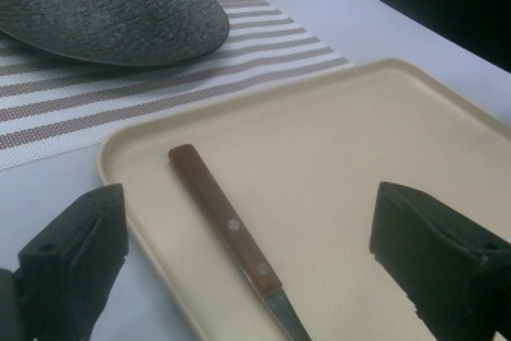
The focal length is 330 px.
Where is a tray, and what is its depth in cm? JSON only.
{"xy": [300, 143], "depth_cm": 24.7}
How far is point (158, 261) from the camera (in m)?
0.16
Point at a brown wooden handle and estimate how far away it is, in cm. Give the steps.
Location: (187, 161)
Edges: (177, 147), (272, 291)
Size in pixels = sqrt((272 - 177)^2 + (291 - 147)^2) = 173 px
Actual size ≈ 9.7 cm
Distance = focal length * actual size / size in pixels = 330 * 9.7 / 173 = 18.5 cm
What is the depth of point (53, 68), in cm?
23.5
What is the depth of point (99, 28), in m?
0.27
